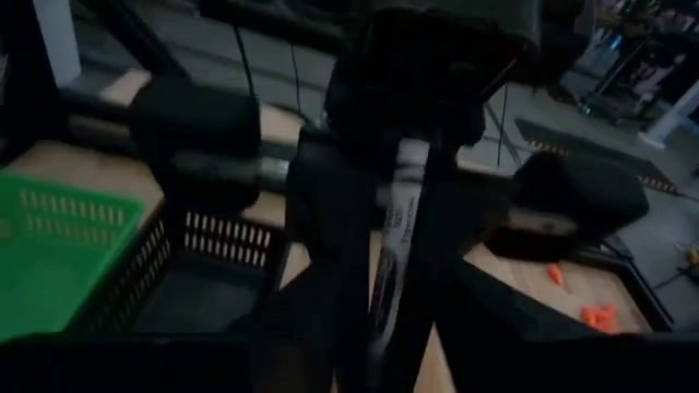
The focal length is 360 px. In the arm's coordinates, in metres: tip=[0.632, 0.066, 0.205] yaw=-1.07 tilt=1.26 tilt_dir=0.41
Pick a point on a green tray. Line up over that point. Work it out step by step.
Green tray: pixel (69, 225)
Where the gripper would land: (386, 261)
Error right in the image ~ -0.202 m
Error up in the image ~ 0.135 m
Image right, in the arm's axes = (cos(yaw), sin(yaw)) = (cos(-1.07), sin(-1.07)) = (0.480, -0.877)
Image up, in the arm's axes = (-sin(yaw), cos(yaw)) = (0.877, 0.480)
Move = error right * image right + error up * image up = -0.202 * (0.480, -0.877) + 0.135 * (0.877, 0.480) = (0.021, 0.242) m
Goal = tip + move = (0.632, 0.066) + (0.021, 0.242) = (0.653, 0.308) m
Distance to move = sqrt(0.021**2 + 0.242**2) = 0.243 m
Lined up before moving (within 0.02 m)? 0.243 >= 0.02, so no
